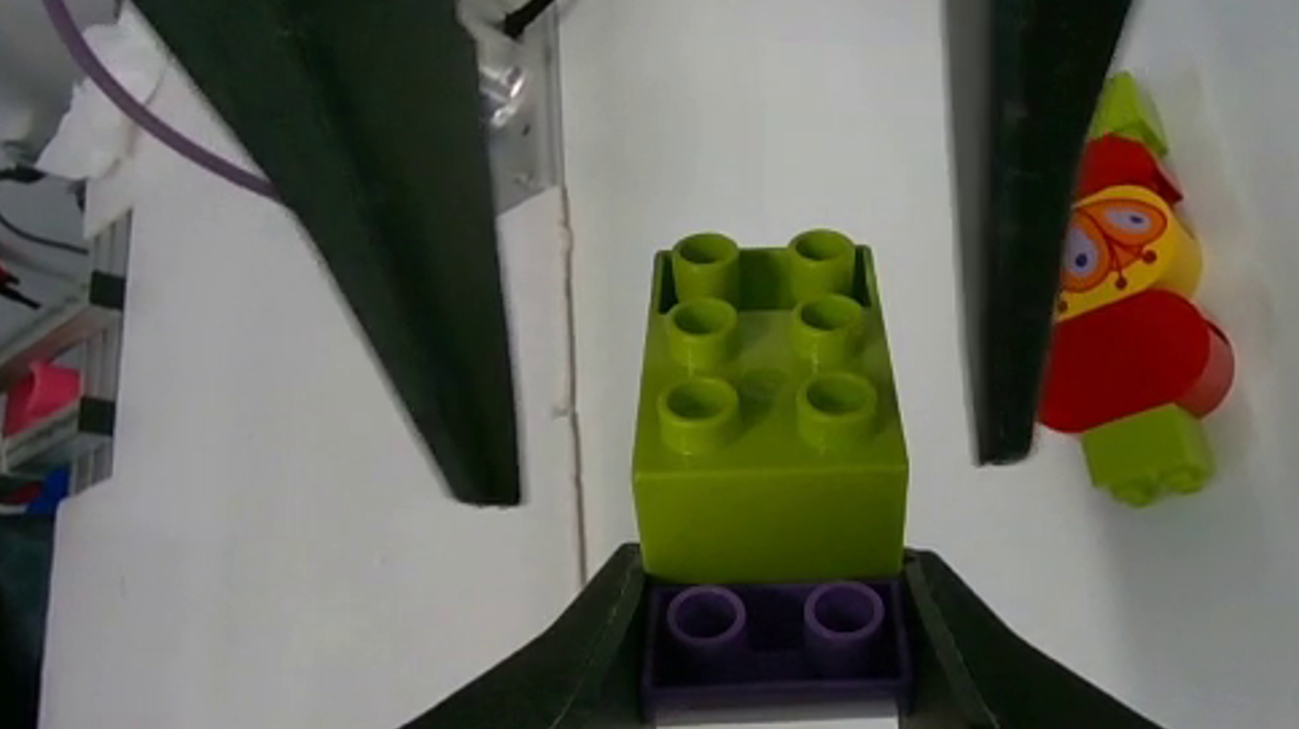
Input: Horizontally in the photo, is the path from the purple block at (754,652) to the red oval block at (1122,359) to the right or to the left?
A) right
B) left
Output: A
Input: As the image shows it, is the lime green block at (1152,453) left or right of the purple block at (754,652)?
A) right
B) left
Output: A
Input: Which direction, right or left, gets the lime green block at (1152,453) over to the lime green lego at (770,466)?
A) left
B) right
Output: A
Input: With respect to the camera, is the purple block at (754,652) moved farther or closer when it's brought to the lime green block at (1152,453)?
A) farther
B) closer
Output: A
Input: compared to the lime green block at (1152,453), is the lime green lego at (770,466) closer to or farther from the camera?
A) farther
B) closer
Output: B
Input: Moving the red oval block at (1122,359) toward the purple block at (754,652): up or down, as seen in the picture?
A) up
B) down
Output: B
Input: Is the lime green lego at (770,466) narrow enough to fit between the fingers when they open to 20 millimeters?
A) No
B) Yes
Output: A
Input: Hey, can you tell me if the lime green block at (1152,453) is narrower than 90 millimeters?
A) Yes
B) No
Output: A
